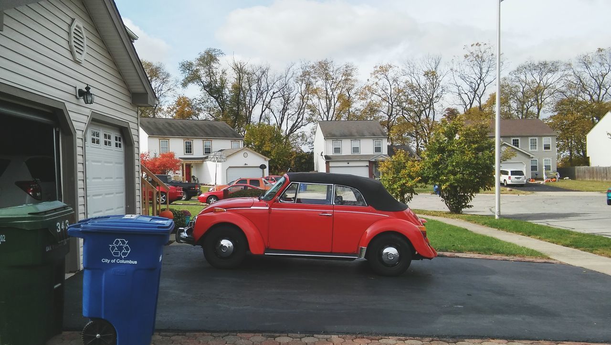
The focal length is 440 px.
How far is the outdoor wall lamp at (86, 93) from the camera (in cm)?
712.5
